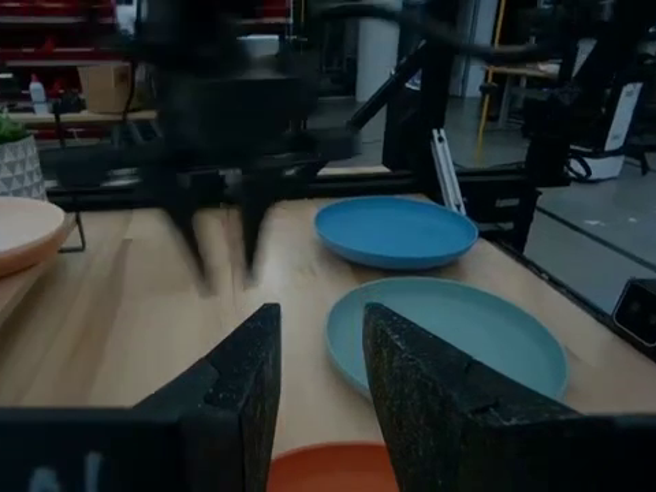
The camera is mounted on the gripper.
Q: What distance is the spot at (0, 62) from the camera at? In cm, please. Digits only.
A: 306.9
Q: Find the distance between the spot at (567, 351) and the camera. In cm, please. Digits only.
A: 39.3
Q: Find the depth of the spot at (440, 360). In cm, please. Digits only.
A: 7.6
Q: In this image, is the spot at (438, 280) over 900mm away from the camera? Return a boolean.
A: false
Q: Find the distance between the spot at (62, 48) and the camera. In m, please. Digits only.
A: 3.228
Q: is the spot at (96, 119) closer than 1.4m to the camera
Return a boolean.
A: false
